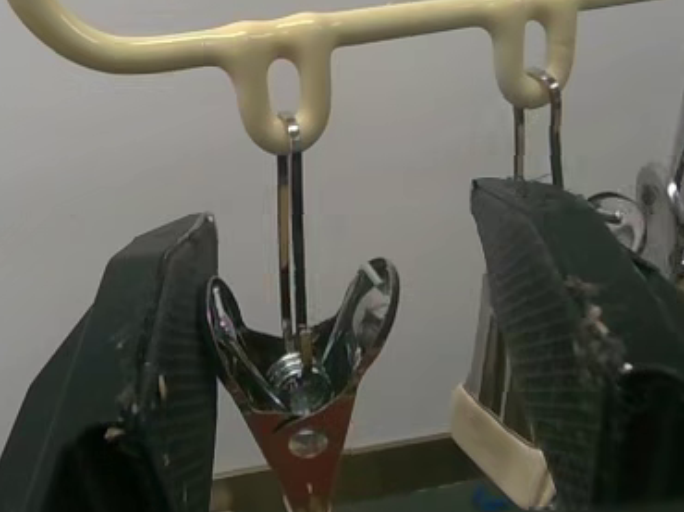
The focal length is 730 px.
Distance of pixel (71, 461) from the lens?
6.5 cm
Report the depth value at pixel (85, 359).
7.1 cm
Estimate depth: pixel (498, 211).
9.9 cm
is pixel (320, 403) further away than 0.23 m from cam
No
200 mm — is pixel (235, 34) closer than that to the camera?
Yes
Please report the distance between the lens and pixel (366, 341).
10.4 cm
